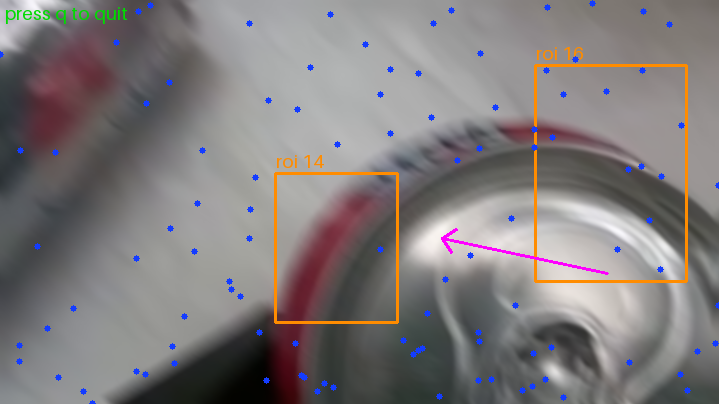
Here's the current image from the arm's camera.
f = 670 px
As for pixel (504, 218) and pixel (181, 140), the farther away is pixel (181, 140).
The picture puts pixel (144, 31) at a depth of 6 in.
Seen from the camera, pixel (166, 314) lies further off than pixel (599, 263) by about 5 in.
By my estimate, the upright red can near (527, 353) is 3 in from the camera.
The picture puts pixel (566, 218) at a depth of 3 in.
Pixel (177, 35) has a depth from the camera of 7 in.
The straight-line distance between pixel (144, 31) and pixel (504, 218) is 4 in.
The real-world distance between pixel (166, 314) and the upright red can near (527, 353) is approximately 6 in.
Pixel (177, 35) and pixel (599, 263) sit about 5 in from each other.
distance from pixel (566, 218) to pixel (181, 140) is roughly 6 in
